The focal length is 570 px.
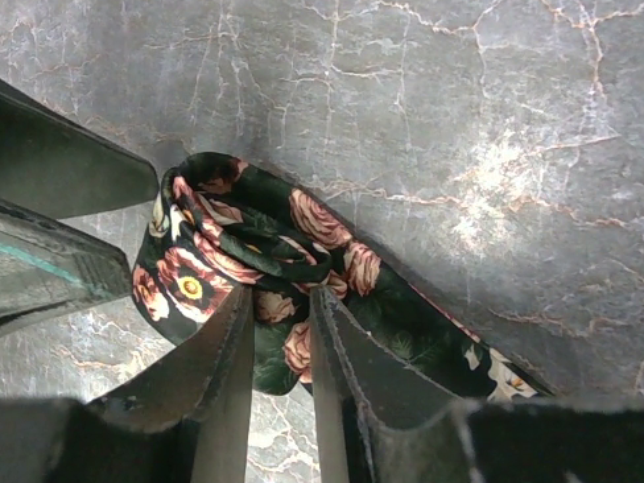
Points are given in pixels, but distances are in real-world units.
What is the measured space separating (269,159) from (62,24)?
0.130m

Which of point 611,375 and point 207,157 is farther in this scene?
point 207,157

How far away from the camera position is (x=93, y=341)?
24.4 cm

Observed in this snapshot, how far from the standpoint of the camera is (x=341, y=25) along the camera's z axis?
0.156m

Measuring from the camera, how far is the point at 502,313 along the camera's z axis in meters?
0.138

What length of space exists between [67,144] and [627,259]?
0.163 metres

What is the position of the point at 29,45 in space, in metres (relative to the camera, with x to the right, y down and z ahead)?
(-0.135, -0.090, 0.252)

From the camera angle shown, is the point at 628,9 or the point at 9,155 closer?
the point at 628,9

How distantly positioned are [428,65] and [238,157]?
0.226ft

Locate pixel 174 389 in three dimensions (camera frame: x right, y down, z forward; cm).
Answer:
(-2.1, 2.1, 8.0)

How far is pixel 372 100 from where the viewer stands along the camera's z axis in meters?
0.152

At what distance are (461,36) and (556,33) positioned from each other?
0.84 inches

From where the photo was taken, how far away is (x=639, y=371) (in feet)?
0.403

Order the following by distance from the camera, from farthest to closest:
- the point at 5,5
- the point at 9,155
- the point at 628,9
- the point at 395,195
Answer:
the point at 5,5 → the point at 9,155 → the point at 395,195 → the point at 628,9

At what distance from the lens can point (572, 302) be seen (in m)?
0.129

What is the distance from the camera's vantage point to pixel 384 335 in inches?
5.71

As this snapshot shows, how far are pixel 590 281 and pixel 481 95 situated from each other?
1.91 inches

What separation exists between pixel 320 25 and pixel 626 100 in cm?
8.1

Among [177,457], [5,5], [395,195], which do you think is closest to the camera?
[177,457]

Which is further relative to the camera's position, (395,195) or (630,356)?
(395,195)

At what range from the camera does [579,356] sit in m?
0.129

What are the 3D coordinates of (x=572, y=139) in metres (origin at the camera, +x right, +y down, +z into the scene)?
(0.054, -0.022, 0.126)

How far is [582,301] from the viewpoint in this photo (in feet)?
0.420
